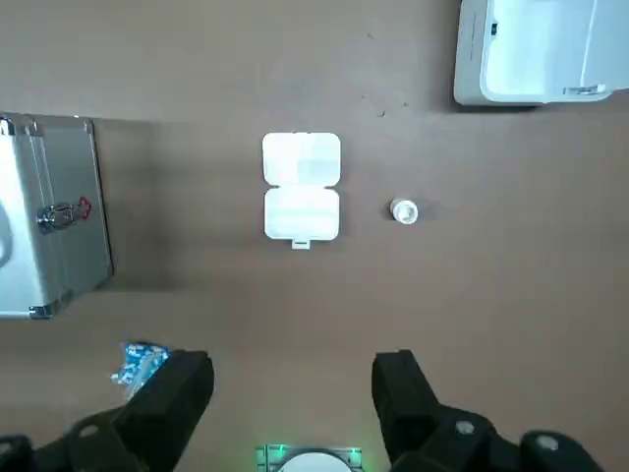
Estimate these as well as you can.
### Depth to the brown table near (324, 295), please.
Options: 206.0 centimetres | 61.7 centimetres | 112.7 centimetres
61.7 centimetres

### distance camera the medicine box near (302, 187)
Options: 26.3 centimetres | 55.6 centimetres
55.6 centimetres

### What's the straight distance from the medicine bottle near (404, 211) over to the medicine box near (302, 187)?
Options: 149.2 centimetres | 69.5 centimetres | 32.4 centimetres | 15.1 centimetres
15.1 centimetres

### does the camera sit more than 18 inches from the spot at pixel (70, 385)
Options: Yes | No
Yes

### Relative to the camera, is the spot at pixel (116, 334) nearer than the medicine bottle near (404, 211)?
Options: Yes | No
No

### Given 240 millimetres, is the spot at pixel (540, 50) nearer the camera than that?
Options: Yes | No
No

